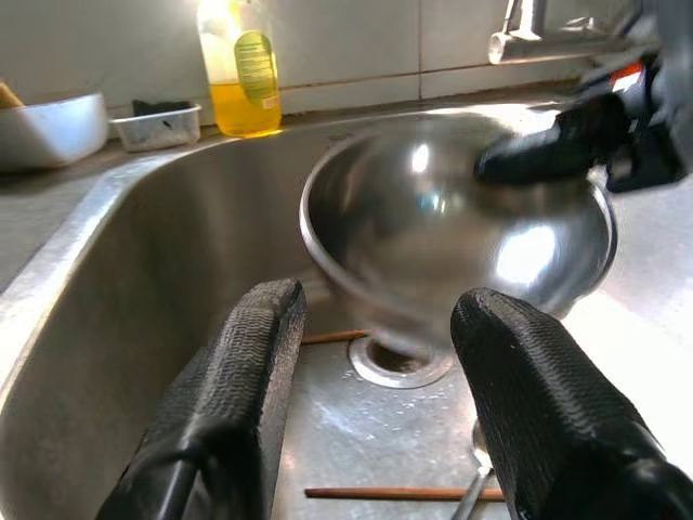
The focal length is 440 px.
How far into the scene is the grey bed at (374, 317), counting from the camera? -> no grey bed in view
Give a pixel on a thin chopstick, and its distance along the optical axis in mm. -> (403, 493), 315 mm
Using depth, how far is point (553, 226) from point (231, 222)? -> 312 mm
